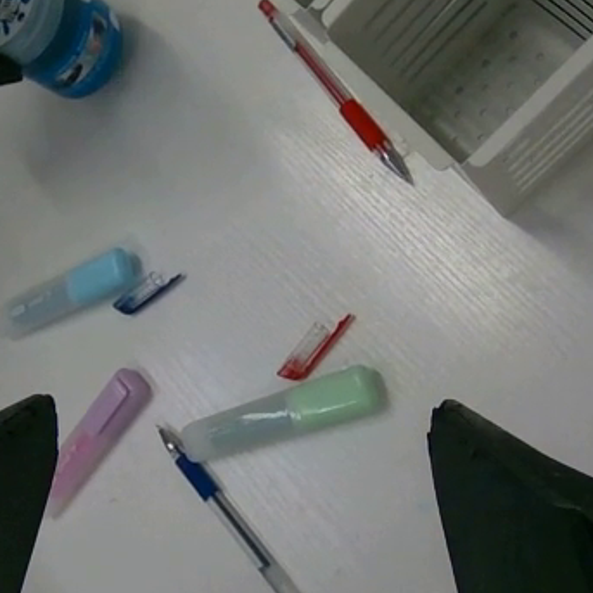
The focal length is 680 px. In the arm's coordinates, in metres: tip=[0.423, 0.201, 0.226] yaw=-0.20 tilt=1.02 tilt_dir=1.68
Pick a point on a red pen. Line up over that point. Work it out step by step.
Red pen: pixel (353, 113)
Where the gripper would land: (443, 394)
Gap right in the picture ≈ -0.042 m
Gap up in the picture ≈ 0.145 m
Picture right, in the arm's axes = (cos(yaw), sin(yaw)) = (cos(-0.20), sin(-0.20)) = (0.980, -0.199)
Picture up, in the arm's axes = (-sin(yaw), cos(yaw)) = (0.199, 0.980)
Move = gap right * picture right + gap up * picture up = -0.042 * (0.980, -0.199) + 0.145 * (0.199, 0.980) = (-0.012, 0.150) m
Goal = tip + move = (0.423, 0.201) + (-0.012, 0.150) = (0.411, 0.351) m
Distance to move = sqrt((-0.012)^2 + 0.150^2) = 0.150 m
Lined up already (within 0.02 m)? 0.150 >= 0.02, so no
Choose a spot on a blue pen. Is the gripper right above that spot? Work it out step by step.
Blue pen: pixel (192, 469)
Where the gripper would land: (443, 394)
Gap right in the picture ≈ -0.142 m
Gap up in the picture ≈ -0.044 m
Picture right, in the arm's axes = (cos(yaw), sin(yaw)) = (cos(-0.20), sin(-0.20)) = (0.980, -0.199)
Picture up, in the arm's axes = (-sin(yaw), cos(yaw)) = (0.199, 0.980)
Move = gap right * picture right + gap up * picture up = -0.142 * (0.980, -0.199) + (-0.044) * (0.199, 0.980) = (-0.148, -0.015) m
Goal = tip + move = (0.423, 0.201) + (-0.148, -0.015) = (0.275, 0.186) m
Distance to move = sqrt((-0.148)^2 + (-0.015)^2) = 0.149 m
Lined up (within 0.02 m)? 0.149 >= 0.02, so no
